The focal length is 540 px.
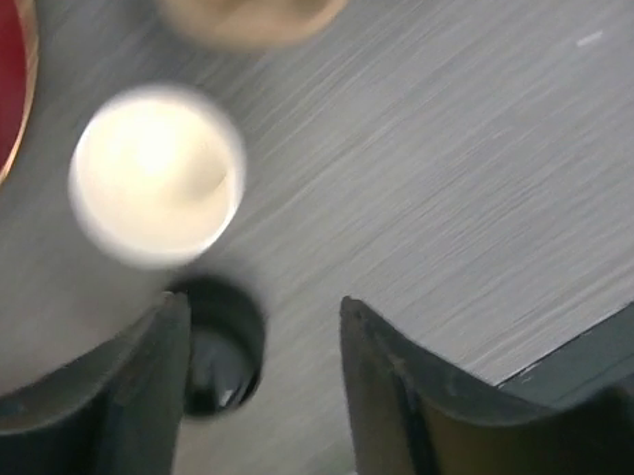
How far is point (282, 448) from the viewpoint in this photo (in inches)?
17.90

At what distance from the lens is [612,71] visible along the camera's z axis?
37.4 cm

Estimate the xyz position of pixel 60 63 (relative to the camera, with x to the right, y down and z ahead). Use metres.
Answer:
(-0.173, -0.118, 0.348)

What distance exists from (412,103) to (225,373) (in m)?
0.222

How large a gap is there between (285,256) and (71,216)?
160 millimetres

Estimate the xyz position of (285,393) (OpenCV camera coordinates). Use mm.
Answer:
(-26, 127, 438)

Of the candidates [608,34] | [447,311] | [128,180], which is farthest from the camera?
[447,311]

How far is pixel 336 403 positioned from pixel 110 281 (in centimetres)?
20.6

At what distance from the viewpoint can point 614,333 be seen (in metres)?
0.435

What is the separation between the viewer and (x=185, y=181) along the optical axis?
277mm

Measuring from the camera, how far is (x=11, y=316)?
40.3 cm

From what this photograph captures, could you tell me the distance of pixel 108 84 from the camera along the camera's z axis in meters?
0.355

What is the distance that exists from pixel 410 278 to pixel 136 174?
0.735 ft

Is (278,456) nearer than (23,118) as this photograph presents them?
No

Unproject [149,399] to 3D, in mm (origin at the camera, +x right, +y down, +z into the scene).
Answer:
(-31, 30, 96)

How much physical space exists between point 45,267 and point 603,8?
429 mm

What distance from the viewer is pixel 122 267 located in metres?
0.396

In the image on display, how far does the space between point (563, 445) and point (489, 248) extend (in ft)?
1.246

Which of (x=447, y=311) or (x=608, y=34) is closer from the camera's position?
(x=608, y=34)

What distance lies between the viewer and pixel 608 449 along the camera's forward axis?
0.039 meters

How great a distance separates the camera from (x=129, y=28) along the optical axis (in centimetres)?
34.5

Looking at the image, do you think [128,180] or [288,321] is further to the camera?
[288,321]

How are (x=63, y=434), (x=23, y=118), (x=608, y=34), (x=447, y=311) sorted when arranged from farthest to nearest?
1. (x=447, y=311)
2. (x=608, y=34)
3. (x=23, y=118)
4. (x=63, y=434)
